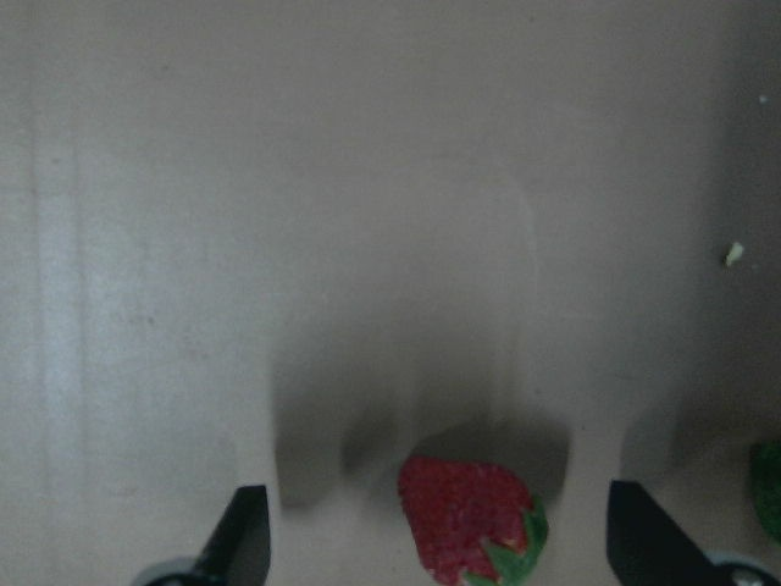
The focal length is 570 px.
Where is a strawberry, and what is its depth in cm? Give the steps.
Pixel: (478, 524)
Endpoints: (408, 518), (546, 533)
Size in pixels = sqrt((546 - 408)^2 + (533 - 518)^2) = 139 px
Real size ≈ 3.3 cm
Distance = focal length * real size / size in pixels = 570 * 3.3 / 139 = 13.5 cm
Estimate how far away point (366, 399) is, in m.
0.148
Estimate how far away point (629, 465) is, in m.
0.155
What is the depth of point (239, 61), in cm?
12.9
